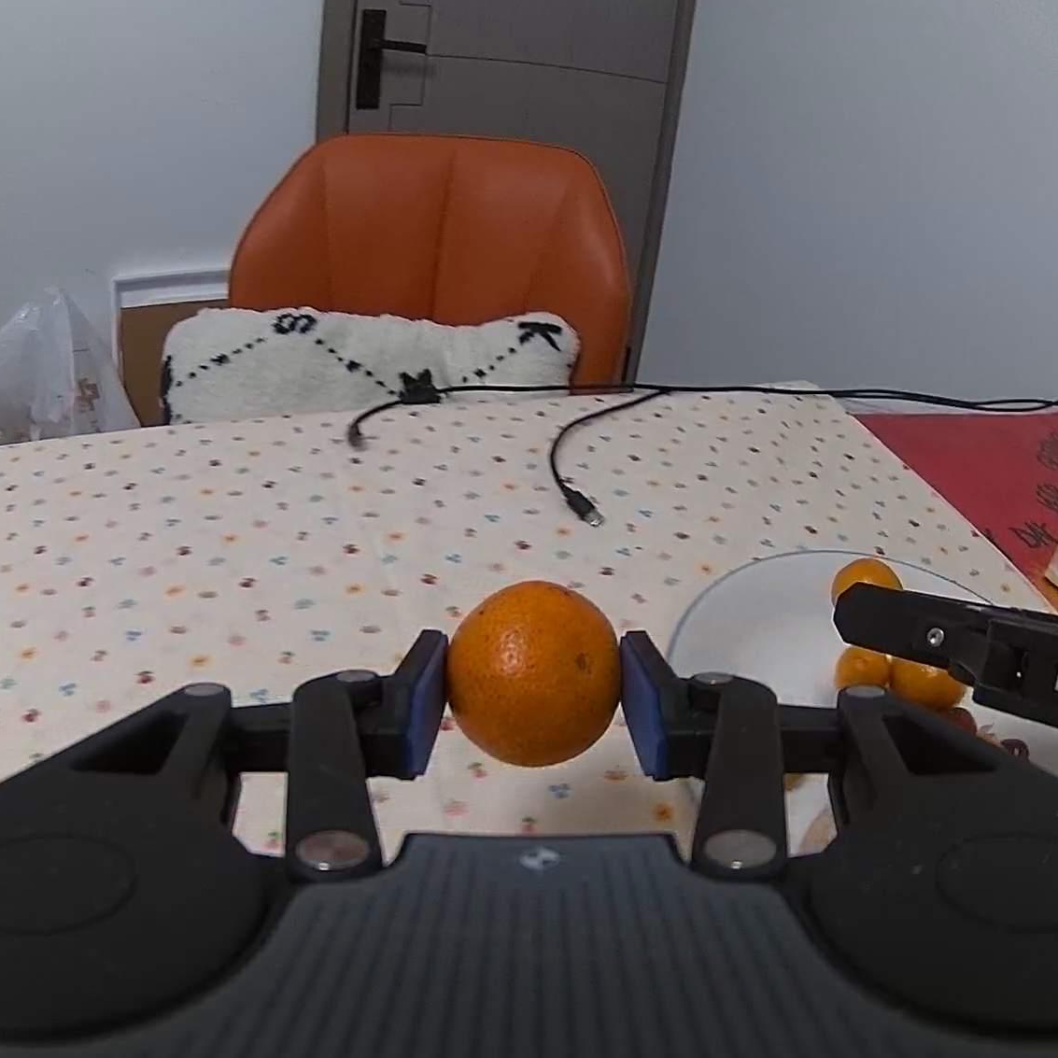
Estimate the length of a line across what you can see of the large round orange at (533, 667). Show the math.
True size ≈ 3.9 cm
Edges: (533, 581), (533, 766)
Apparent size = 766 − 581 = 185 px
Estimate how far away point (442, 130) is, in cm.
145.0
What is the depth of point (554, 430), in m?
0.47
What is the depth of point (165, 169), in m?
1.29
